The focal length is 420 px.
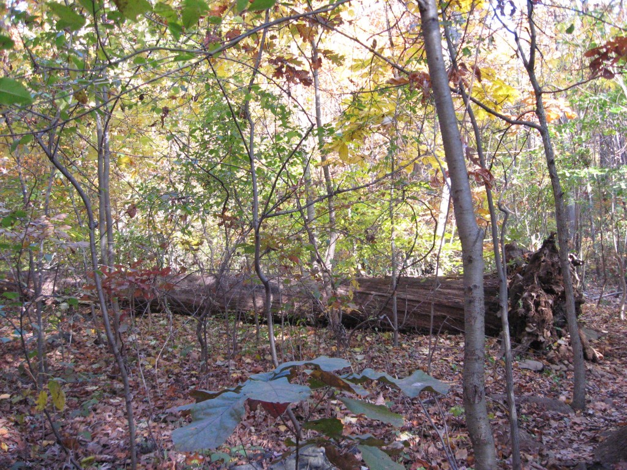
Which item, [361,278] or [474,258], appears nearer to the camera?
[474,258]

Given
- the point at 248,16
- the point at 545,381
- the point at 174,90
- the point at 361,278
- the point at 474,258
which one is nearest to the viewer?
the point at 474,258

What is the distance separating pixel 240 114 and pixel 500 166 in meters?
8.59

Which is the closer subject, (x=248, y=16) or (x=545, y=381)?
(x=248, y=16)

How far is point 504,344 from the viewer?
8.98 ft

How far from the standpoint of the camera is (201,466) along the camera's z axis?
9.65ft

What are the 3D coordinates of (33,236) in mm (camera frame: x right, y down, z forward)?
(-1915, 10, 2895)

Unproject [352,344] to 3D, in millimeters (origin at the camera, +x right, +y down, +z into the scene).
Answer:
(529, 1488, 5754)

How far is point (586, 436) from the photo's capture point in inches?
139

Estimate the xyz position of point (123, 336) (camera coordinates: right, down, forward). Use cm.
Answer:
(-234, 125, 520)

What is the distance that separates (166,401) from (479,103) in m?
3.80

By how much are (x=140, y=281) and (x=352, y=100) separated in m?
2.29

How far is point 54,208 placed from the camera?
5.45 m

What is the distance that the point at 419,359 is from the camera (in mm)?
5184

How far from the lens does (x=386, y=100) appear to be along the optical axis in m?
4.10

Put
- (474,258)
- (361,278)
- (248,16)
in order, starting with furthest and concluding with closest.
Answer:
1. (361,278)
2. (248,16)
3. (474,258)

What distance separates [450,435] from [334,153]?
4.61m

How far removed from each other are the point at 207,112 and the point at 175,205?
3.63 ft

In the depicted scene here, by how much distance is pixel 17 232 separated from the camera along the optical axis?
2842 mm

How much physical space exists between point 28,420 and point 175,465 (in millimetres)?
1558

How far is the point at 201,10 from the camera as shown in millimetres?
1316

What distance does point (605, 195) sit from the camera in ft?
35.8

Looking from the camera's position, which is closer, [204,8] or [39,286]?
[204,8]
